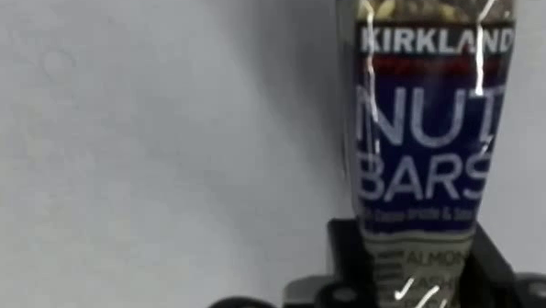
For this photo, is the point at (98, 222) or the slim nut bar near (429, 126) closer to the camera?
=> slim nut bar near (429, 126)
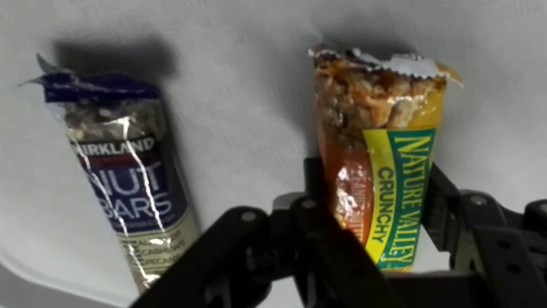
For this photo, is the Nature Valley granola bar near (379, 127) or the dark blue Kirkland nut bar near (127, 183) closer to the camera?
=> Nature Valley granola bar
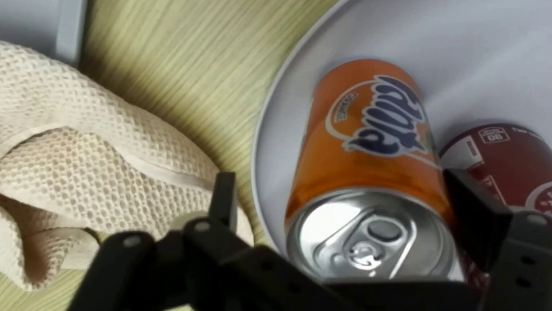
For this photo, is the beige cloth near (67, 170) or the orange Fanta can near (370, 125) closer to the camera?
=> orange Fanta can
